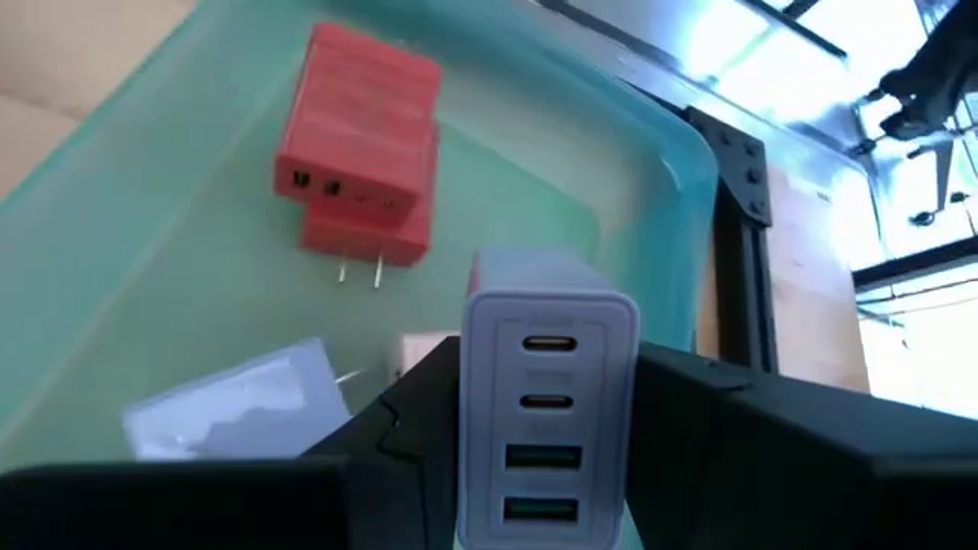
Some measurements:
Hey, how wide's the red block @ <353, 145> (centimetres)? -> 4.3 centimetres
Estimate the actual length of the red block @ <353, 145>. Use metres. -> 0.063 metres
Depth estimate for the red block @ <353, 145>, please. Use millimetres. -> 159 millimetres
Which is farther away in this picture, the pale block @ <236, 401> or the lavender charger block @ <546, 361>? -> The pale block
